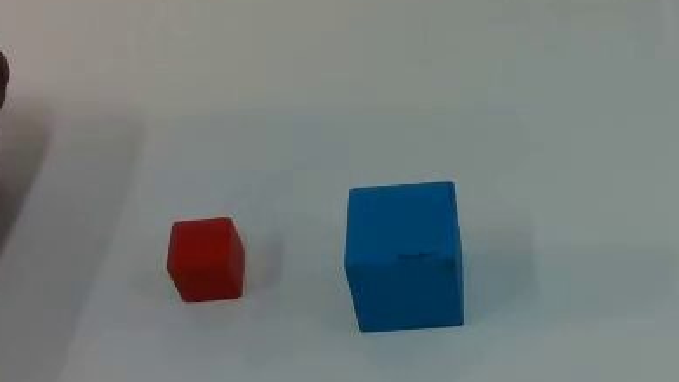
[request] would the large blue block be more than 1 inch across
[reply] Yes.
